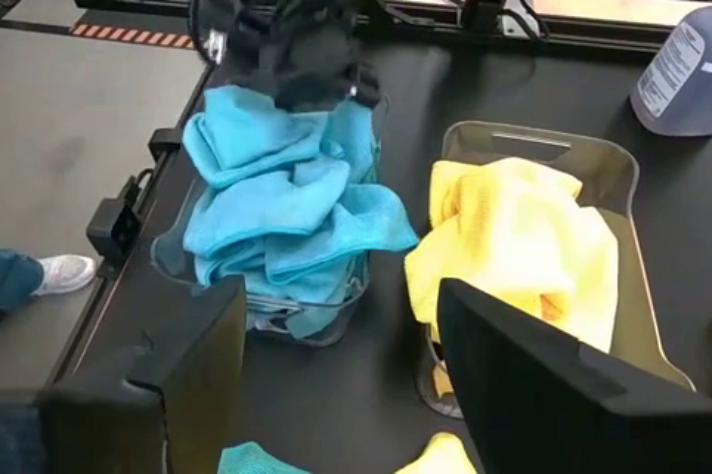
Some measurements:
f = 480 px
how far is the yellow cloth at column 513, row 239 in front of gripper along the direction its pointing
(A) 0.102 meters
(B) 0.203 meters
(B) 0.203 meters
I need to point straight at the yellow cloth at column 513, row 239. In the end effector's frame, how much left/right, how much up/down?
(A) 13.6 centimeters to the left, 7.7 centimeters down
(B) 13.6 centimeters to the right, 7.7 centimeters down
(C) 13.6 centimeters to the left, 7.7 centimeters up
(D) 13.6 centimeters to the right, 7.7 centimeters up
(B) 13.6 centimeters to the right, 7.7 centimeters down
